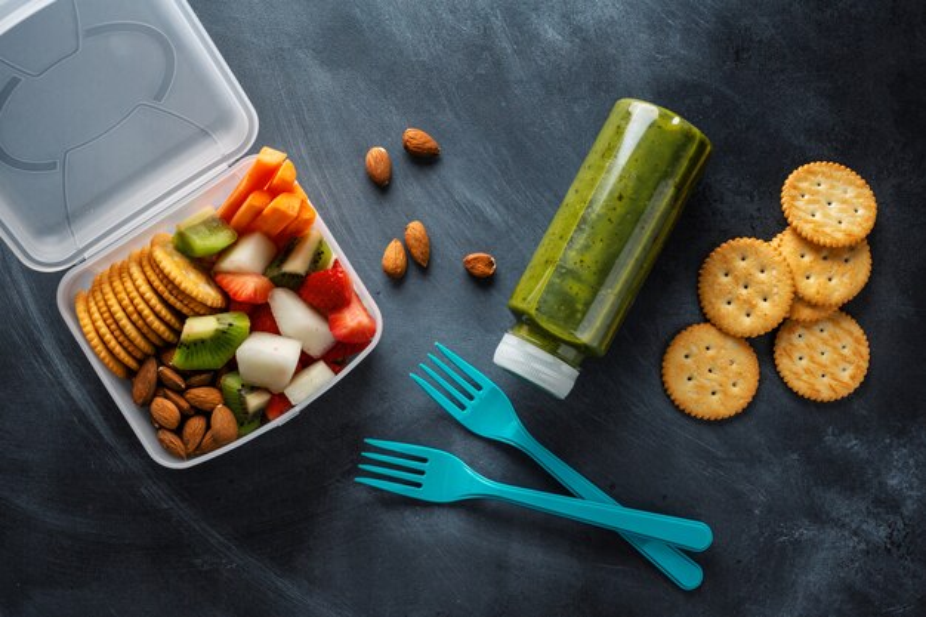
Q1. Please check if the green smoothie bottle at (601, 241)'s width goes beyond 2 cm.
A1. Yes

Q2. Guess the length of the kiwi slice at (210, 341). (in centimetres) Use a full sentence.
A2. The longest visible dimension of the kiwi slice at (210, 341) is 4.0 cm.

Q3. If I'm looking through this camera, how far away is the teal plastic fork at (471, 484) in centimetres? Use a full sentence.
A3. The depth of the teal plastic fork at (471, 484) is 63.2 cm.

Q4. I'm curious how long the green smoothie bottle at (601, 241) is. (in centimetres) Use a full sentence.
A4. The maximum extent of the green smoothie bottle at (601, 241) is roughly 13.9 cm.

